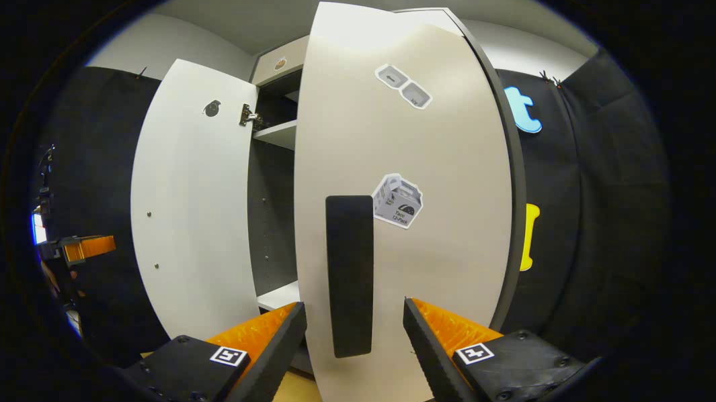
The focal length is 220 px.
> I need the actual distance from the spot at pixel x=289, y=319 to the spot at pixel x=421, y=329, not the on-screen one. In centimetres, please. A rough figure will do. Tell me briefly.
I get 8 centimetres.
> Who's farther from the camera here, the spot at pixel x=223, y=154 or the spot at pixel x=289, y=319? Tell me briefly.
The spot at pixel x=223, y=154 is more distant.
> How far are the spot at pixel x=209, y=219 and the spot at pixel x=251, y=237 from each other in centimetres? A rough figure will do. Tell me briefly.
I'd say 12 centimetres.
